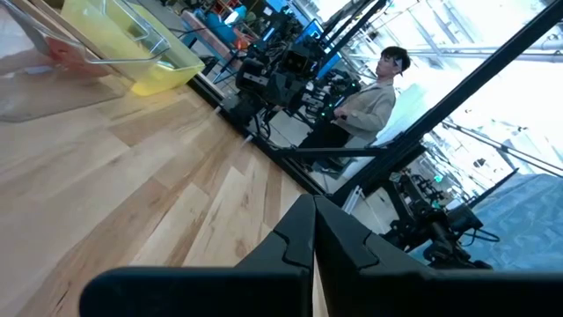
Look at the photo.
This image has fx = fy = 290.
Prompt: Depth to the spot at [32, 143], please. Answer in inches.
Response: about 11.0 inches

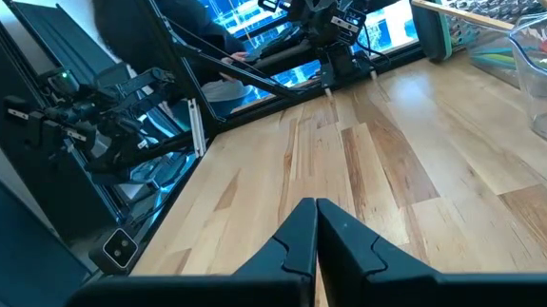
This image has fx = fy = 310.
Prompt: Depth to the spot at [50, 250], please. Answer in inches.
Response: about 84.3 inches

